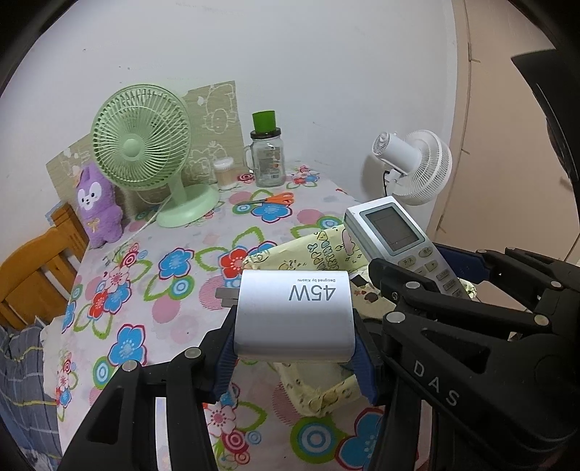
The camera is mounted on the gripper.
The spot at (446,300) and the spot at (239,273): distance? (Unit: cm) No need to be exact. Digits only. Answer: 30
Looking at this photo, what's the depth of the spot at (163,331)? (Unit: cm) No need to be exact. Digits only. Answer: 27
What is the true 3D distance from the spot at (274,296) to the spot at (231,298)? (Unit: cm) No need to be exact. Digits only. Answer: 3
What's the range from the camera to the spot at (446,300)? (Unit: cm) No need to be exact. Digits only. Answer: 7
